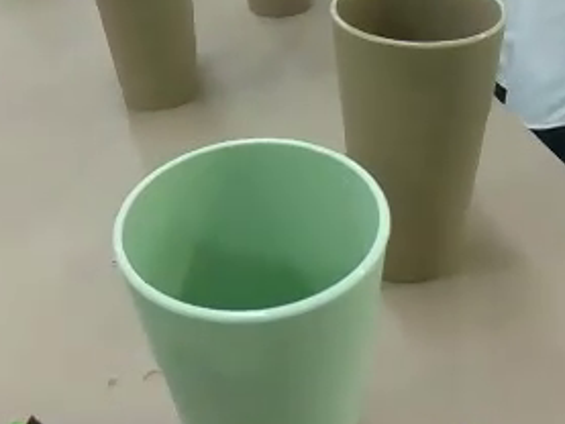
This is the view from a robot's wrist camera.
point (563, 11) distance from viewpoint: 662 millimeters.
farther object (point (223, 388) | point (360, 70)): Point (360, 70).
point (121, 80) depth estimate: 601 millimeters.
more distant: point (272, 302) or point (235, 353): Point (272, 302).
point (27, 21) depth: 772 millimeters.
